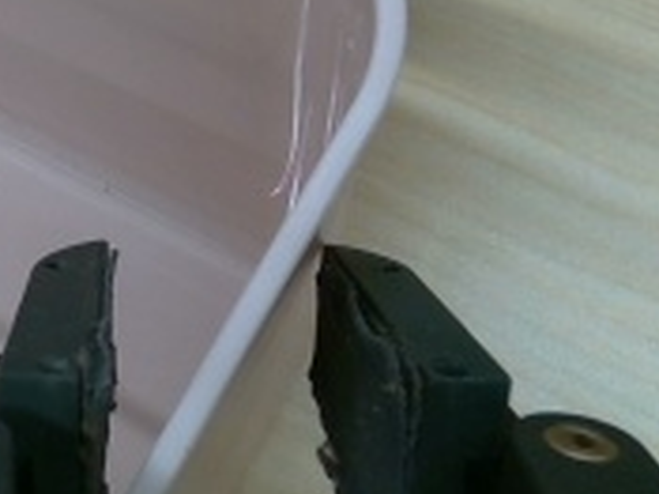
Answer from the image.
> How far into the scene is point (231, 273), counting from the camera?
Its depth is about 211mm.
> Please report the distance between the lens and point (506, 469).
That's 75mm.
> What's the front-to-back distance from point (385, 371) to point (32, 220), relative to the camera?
Point (32, 220) is farther by 129mm.
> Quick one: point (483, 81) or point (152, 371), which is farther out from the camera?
Point (483, 81) is farther.
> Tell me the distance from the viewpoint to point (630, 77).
Around 236mm.
